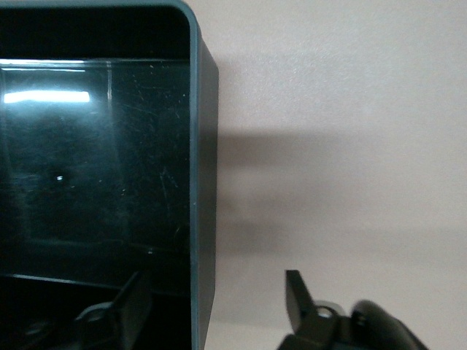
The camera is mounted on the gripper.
Q1. With 20 cm more along my pointing direction, would I still be short of the box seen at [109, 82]?
A1. No

Q2. which direction should the robot hand go, and how much, to face the box straight on
Measure in cm. Answer in a sentence.
A2. Move 9.9 cm left and 13.2 cm up to align with the box.

